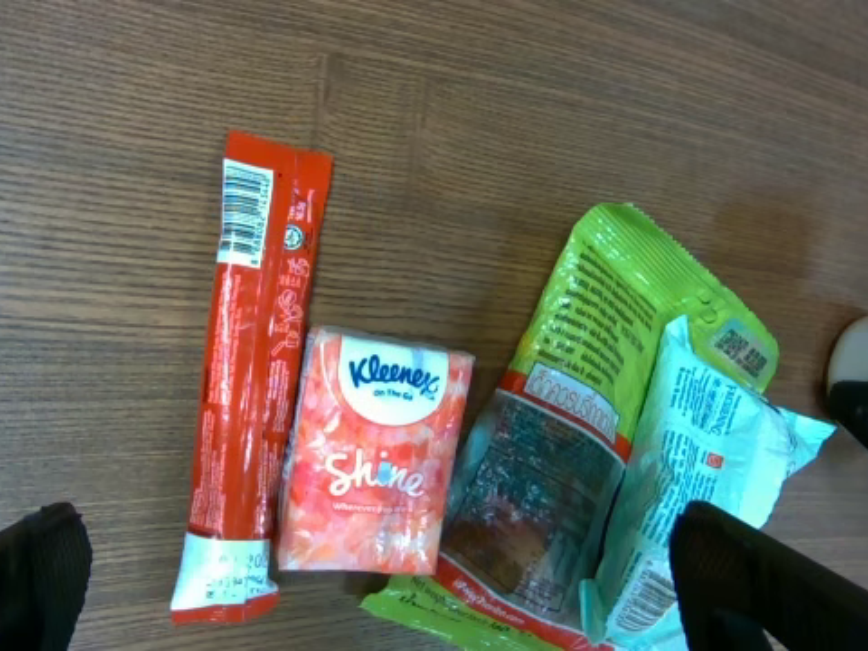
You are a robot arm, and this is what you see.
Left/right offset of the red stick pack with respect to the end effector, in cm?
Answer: Roughly 3.4 centimeters left.
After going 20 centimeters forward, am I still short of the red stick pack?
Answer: no
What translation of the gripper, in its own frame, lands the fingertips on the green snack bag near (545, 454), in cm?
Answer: It's 5.8 centimeters right, 5.9 centimeters down and 9.5 centimeters forward.
